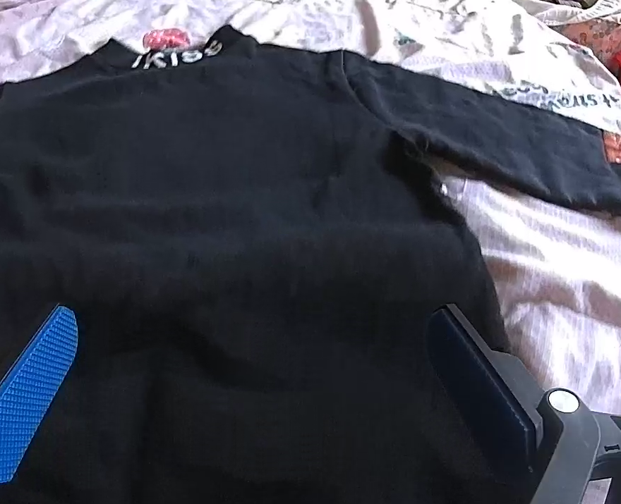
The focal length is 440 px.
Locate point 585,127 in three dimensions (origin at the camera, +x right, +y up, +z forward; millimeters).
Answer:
(287, 113, 368)

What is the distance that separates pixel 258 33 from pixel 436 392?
411 millimetres

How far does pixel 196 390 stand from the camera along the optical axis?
21.1 cm

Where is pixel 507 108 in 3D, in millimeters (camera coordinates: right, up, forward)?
(197, 132, 377)

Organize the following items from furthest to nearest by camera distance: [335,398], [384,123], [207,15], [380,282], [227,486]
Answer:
[207,15] → [384,123] → [380,282] → [335,398] → [227,486]

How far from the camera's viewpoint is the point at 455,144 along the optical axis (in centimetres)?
31.2

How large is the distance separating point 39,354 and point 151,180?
0.730ft

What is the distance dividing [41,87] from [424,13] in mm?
497

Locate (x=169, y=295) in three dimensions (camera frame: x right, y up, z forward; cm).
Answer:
(-7.5, -2.5, 22.5)

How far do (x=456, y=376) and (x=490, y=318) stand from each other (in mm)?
153

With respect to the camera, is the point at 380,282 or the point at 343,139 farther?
the point at 343,139

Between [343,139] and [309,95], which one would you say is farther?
[309,95]

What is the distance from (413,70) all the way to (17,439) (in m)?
0.444

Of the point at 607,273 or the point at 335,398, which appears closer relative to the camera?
the point at 335,398

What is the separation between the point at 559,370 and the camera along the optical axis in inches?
8.79

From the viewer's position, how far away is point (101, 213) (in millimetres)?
266

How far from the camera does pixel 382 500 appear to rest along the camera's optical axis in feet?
0.619

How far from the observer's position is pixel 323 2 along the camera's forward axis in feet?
1.672

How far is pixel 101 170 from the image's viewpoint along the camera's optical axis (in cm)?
28.5

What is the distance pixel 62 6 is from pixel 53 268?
1.607ft

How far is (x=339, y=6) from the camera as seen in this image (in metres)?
0.503

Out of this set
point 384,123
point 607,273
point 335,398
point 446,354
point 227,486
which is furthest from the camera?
point 384,123

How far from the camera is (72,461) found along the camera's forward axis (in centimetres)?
18.1
